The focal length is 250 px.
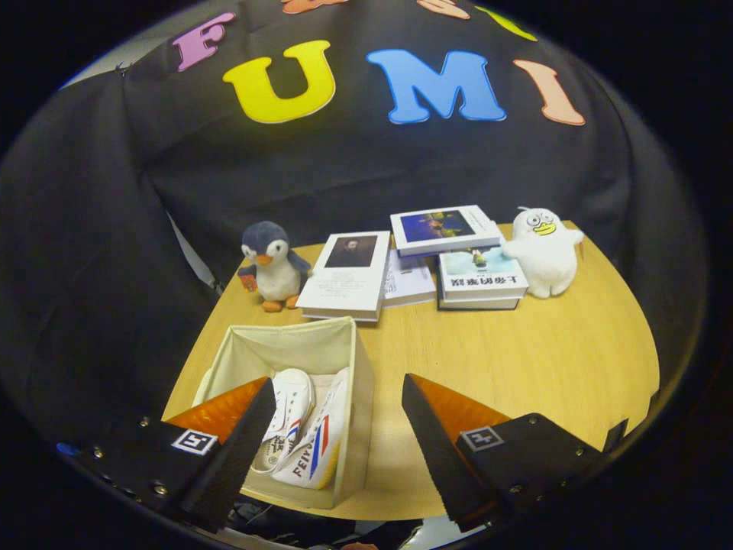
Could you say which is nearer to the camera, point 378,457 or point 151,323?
point 378,457

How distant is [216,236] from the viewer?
853 millimetres

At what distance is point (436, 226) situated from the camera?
22.05 inches

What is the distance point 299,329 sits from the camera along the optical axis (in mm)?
300

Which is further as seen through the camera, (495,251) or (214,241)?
(214,241)

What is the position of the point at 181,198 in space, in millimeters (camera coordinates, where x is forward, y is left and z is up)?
(716, 685, 348)

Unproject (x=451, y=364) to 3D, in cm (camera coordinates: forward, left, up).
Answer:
(39.0, -15.1, -17.4)

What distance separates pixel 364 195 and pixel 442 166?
266mm

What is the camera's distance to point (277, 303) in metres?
0.563

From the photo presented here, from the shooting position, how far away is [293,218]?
807mm

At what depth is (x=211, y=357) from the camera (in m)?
0.488

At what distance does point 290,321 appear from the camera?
539 mm

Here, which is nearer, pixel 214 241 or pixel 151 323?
pixel 151 323

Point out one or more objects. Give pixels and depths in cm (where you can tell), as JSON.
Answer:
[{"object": "round wooden table", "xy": [530, 359], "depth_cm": 35.5}, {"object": "storage box", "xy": [356, 397]}, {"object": "white duck plush", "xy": [541, 252], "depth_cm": 40.7}, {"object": "penguin plush", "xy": [272, 266], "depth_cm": 49.7}]

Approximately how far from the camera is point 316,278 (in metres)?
0.531

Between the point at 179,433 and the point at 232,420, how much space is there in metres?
0.029

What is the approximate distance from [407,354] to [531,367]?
0.773ft

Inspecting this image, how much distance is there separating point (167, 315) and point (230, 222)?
0.483 m
